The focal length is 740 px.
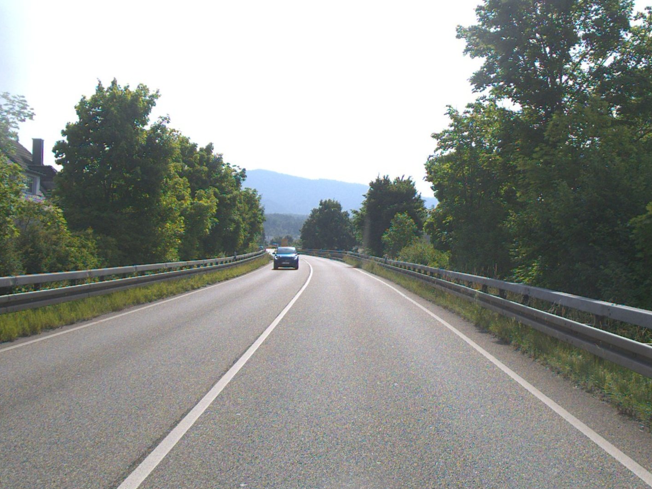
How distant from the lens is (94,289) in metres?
19.1

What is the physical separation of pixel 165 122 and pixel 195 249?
500 inches

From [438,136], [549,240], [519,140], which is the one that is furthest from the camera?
[438,136]

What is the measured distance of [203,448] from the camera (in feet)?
20.7

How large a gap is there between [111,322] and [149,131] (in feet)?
46.8

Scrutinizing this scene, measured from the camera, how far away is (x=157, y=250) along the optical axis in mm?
31630

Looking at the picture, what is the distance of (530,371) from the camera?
9.90 metres

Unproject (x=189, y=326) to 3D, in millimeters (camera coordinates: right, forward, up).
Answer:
(-2915, 16117, -1685)

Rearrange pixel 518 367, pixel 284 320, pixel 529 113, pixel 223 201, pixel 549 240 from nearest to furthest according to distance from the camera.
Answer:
pixel 518 367 < pixel 549 240 < pixel 284 320 < pixel 529 113 < pixel 223 201

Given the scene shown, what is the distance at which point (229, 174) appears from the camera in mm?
51624

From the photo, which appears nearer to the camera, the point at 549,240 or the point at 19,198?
the point at 549,240

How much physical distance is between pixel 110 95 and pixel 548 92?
18.1 meters

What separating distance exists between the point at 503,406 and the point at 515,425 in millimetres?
986

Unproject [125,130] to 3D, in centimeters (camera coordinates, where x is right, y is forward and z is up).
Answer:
(-750, 2838, 410)

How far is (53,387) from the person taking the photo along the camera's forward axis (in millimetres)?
9108

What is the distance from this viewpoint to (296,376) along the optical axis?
9.61 meters

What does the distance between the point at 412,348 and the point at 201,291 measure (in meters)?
17.3

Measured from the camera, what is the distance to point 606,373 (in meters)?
8.32

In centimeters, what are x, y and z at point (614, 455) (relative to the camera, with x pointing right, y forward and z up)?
(231, 578, -161)

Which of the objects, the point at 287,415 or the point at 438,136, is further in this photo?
the point at 438,136

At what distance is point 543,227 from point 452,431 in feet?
28.9

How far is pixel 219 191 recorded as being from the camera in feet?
164

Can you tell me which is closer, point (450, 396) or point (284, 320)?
point (450, 396)
